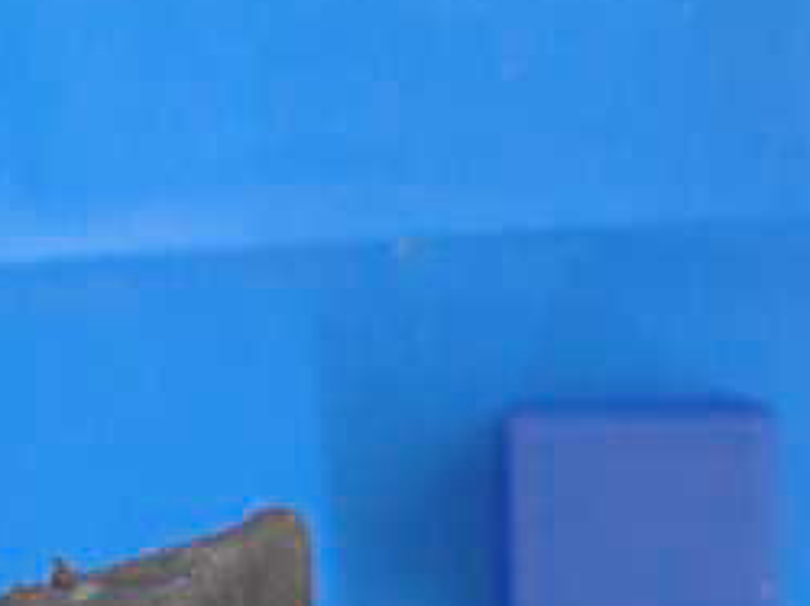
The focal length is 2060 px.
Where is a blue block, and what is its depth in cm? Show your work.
Position in the image: (643, 546)
Opposite edges: (503, 541), (779, 541)
Size in the image = 779 − 503 = 276 px
True size ≈ 3.9 cm
Depth = focal length × true size ÷ size in the image = 2060 × 3.9 ÷ 276 = 29.1 cm
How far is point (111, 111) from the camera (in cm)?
32.4
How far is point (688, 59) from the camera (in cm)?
32.6
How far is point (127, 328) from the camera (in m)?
0.33
